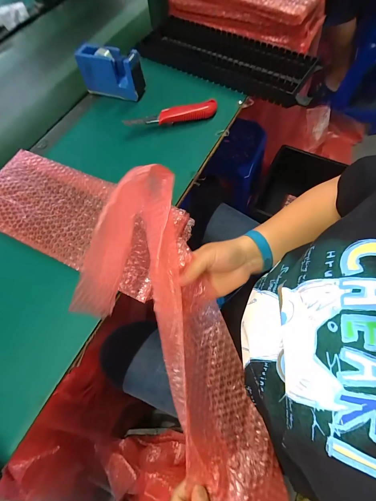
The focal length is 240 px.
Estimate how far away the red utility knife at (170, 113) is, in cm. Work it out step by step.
Edge pixels: (124, 124), (217, 106)
True span across the view ≈ 19.4 cm
Apparent span = sqrt((217 - 124)^2 + (124 - 106)^2) = 95 px
Depth = focal length * true span / apparent span = 240 * 19.4 / 95 = 49.0 cm
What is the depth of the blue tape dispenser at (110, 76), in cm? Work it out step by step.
Edge pixels: (80, 72), (142, 72)
True span across the view ≈ 13.6 cm
Apparent span = 142 - 80 = 62 px
Depth = focal length * true span / apparent span = 240 * 13.6 / 62 = 52.6 cm
